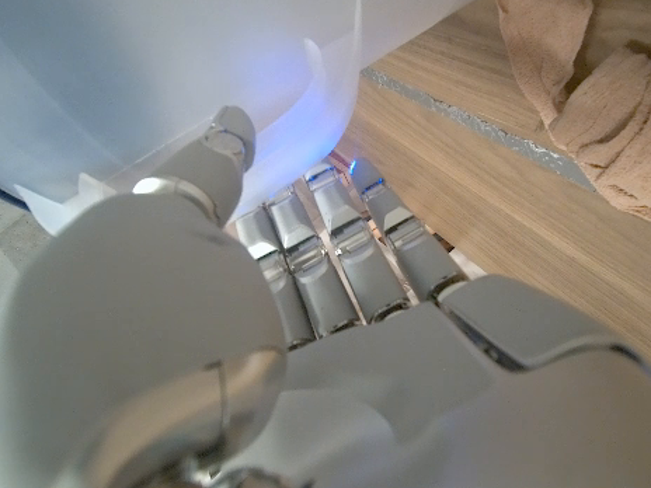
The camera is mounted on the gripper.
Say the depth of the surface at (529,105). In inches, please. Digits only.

10

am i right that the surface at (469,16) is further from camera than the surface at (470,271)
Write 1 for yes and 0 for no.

0

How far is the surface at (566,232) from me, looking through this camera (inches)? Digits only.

12

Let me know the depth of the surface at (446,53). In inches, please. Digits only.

11

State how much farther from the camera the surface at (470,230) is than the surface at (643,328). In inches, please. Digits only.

6

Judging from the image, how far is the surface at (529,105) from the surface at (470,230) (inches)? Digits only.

9

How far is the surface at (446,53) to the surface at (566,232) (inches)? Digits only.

8

